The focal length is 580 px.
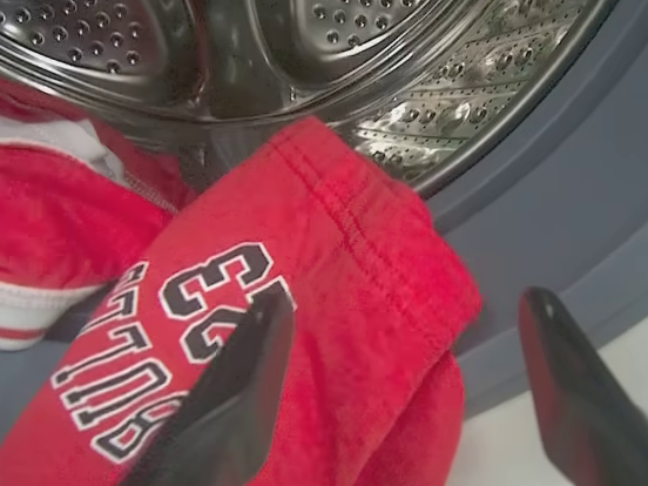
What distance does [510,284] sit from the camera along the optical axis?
143mm

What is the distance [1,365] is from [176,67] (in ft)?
1.062

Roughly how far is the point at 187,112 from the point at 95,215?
296 mm

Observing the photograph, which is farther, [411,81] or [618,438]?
[411,81]

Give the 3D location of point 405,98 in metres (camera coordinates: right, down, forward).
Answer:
(0.063, -0.111, 0.434)

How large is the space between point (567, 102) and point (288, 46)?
32.5cm

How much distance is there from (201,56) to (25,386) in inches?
12.98

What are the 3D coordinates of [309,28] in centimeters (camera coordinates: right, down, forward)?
(-1.1, -16.4, 43.7)

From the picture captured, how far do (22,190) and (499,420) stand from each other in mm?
156

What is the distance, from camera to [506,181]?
16.5 centimetres

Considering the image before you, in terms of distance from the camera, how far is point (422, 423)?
13.1 centimetres

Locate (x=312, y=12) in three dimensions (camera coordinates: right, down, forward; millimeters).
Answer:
(-8, -174, 428)

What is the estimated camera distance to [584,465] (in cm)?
7.1

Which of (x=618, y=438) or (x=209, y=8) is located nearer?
(x=618, y=438)

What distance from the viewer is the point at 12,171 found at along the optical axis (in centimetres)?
18.4

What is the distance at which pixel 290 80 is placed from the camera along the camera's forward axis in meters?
0.461

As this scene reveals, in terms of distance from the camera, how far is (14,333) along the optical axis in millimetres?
180

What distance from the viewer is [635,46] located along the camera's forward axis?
0.443 feet

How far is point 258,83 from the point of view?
462mm

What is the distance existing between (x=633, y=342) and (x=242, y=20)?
1.222 ft
